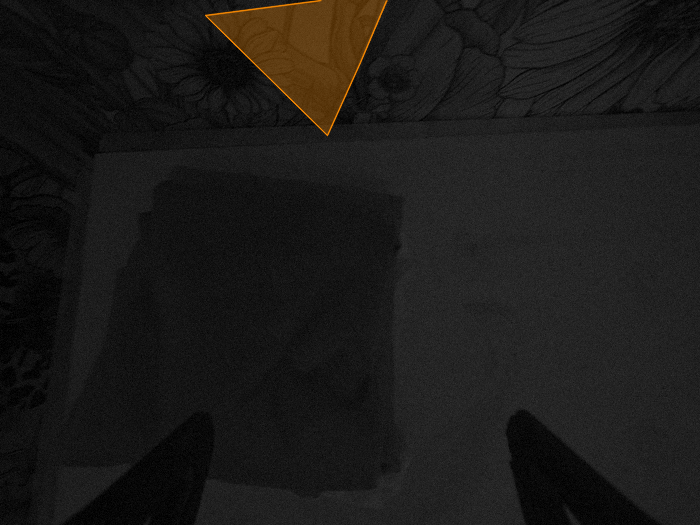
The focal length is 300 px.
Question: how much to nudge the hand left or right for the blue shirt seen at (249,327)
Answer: left by 7 cm

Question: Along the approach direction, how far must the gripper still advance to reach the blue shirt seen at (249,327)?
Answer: 10 cm

